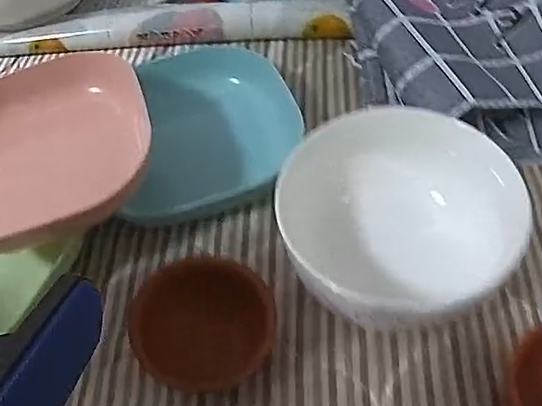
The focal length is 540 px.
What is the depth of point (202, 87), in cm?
38.5
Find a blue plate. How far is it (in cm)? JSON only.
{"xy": [216, 136], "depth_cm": 35.7}
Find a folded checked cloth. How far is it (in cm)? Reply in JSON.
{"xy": [525, 49], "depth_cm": 37.3}
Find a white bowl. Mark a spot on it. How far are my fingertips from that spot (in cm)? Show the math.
Where the fingertips would meet: pixel (330, 276), depth ≈ 12.9 cm
White bowl: pixel (403, 214), depth ≈ 29.3 cm
Ahead = object depth - fingertip depth = 29.3 - 12.9 = 16.4 cm
Right of the fingertips ≈ 4.2 cm
Down from the fingertips ≈ 1.1 cm
Straight-line distance = √(ahead² + right² + down²) = √(16.4² + 4.2² + 1.1²) = 17.0 cm
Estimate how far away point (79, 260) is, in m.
0.288
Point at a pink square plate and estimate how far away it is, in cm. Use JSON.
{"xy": [42, 145], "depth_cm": 30.7}
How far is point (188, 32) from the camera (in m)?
0.425
